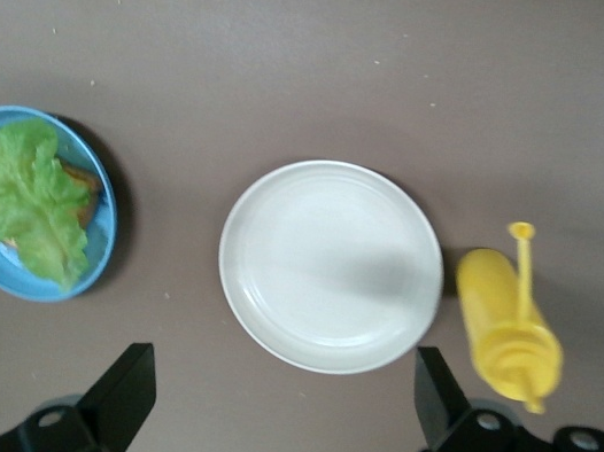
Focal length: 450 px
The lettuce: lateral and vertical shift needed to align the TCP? left by 26.1 centimeters, up by 2.3 centimeters
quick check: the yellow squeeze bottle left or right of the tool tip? right
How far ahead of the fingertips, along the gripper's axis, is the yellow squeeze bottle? 7.6 centimeters
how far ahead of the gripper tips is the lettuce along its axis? 26.7 centimeters
